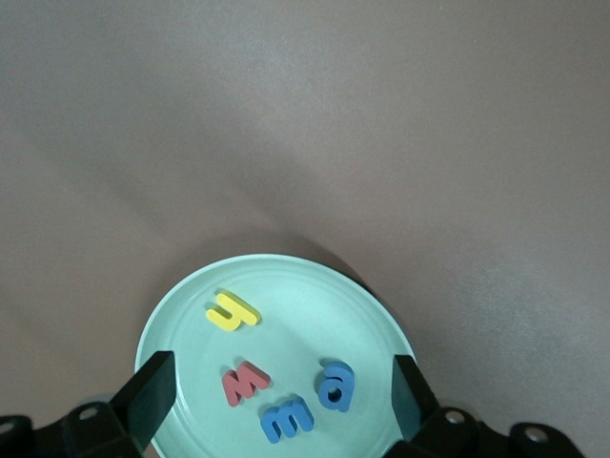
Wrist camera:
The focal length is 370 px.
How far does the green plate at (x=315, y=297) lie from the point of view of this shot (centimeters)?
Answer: About 25.9 cm
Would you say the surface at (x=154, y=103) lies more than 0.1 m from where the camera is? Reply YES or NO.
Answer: YES
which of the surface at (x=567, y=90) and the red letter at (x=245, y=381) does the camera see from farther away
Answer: The red letter at (x=245, y=381)
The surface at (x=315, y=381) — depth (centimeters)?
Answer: About 27.0 cm
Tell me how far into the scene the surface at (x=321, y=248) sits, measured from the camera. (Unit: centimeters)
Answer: About 25.9 cm
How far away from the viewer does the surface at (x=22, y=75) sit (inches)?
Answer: About 10.6 in
